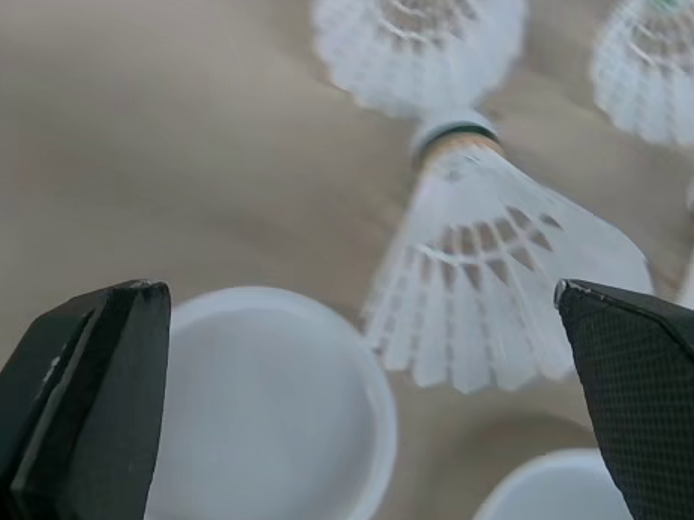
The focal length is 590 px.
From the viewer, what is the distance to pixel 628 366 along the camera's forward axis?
83 mm

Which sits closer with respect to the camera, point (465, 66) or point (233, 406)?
point (233, 406)

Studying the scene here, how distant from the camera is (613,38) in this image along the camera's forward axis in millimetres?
211

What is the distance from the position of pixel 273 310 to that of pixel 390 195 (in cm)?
5.1

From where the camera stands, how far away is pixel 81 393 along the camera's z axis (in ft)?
0.203

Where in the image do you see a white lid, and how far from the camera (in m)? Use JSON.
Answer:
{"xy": [269, 436], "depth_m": 0.132}

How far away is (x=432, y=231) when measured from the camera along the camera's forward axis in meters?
0.161

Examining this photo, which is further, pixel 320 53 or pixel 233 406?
pixel 320 53

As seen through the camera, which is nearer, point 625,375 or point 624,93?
point 625,375

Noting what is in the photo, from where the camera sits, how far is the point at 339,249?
16.0 centimetres

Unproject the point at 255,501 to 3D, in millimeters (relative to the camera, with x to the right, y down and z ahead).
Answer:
(-20, 52, 126)

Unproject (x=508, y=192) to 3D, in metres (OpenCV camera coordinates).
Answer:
(0.045, -0.019, 0.165)

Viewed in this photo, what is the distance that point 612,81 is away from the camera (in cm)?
20.4

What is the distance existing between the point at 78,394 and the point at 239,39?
16.2 centimetres

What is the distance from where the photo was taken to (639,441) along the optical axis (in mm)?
81

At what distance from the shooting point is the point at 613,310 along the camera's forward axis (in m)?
0.087

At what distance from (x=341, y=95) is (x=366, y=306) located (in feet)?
0.253

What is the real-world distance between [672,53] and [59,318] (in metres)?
0.203
